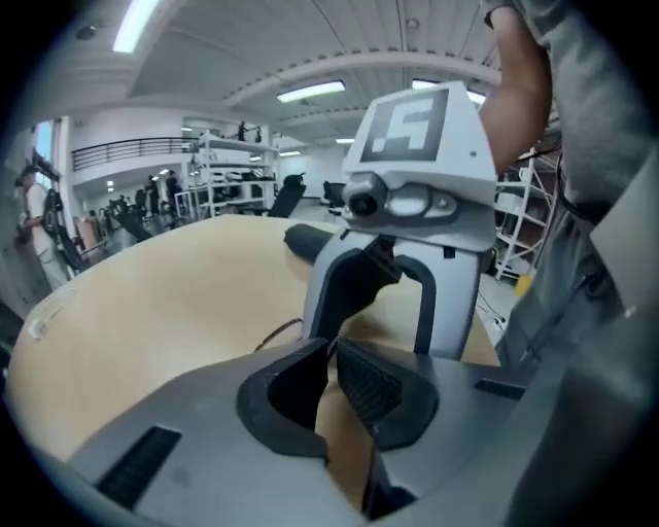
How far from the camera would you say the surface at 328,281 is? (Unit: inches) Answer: Roughly 5.2 inches
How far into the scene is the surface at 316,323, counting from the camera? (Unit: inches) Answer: Roughly 5.1 inches
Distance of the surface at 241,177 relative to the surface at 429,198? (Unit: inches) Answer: Roughly 148.3 inches
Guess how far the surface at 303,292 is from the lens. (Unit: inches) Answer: Roughly 8.8 inches
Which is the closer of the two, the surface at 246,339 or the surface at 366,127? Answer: The surface at 366,127
